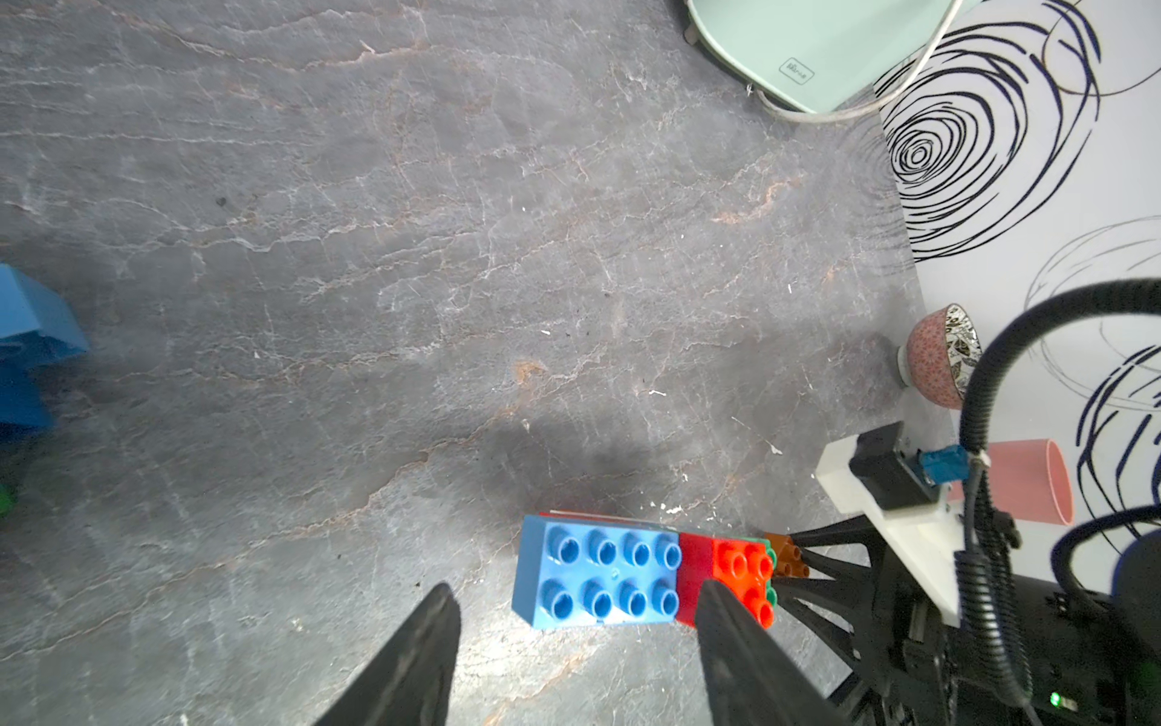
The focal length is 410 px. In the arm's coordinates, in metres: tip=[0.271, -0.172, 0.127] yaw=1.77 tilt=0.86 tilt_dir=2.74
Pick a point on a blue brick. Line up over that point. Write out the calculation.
Blue brick: pixel (594, 570)
Going straight down, the gripper lands at: (438, 527)
Error right in the picture ≈ 0.035 m
Error up in the picture ≈ -0.007 m
Picture right, in the arm's axes = (cos(yaw), sin(yaw)) = (cos(1.77), sin(1.77)) = (-0.198, 0.980)
Picture up, in the arm's axes = (-sin(yaw), cos(yaw)) = (-0.980, -0.198)
Move = error right × picture right + error up × picture up = 0.035 × (-0.198, 0.980) + (-0.007) × (-0.980, -0.198) = (0.000, 0.036) m
Goal = tip + move = (0.271, -0.172) + (0.000, 0.036) = (0.271, -0.136) m
Distance to move = √(0.000² + 0.036²) = 0.036 m
Already lined up (within 0.02 m)? 0.036 ≥ 0.02, so no
